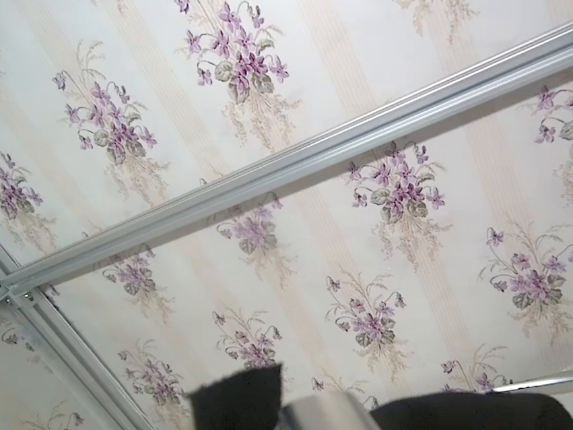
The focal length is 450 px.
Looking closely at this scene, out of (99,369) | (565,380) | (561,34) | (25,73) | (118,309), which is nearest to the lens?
(561,34)

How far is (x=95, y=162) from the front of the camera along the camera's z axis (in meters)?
0.690

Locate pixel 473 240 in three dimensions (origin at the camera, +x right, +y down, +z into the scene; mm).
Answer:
(237, 30, 537)

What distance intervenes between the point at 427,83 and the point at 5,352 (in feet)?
2.516

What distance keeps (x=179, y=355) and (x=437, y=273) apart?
47.8 centimetres

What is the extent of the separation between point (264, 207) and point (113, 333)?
40.1 centimetres

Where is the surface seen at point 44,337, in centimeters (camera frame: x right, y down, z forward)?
(-39.9, 19.6, 85.4)

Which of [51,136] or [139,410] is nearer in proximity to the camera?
[51,136]

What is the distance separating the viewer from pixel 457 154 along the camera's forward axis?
0.499m

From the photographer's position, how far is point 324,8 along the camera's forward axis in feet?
1.596

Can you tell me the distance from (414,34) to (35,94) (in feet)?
1.651

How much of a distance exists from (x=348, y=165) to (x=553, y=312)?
322 mm

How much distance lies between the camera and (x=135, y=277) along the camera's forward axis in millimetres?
773

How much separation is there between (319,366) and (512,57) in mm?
511

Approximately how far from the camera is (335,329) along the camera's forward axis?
67.7cm

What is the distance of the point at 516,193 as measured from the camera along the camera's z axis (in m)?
0.491

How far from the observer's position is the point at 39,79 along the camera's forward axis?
2.158 ft

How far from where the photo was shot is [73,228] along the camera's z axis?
75.9 centimetres

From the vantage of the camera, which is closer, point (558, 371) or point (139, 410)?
point (558, 371)

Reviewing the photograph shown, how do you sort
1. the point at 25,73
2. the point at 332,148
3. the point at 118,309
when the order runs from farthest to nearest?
the point at 118,309, the point at 25,73, the point at 332,148

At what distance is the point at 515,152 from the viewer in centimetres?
47.3

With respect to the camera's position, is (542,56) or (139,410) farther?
(139,410)

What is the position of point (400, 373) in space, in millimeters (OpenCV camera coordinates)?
(177, 224, 663)
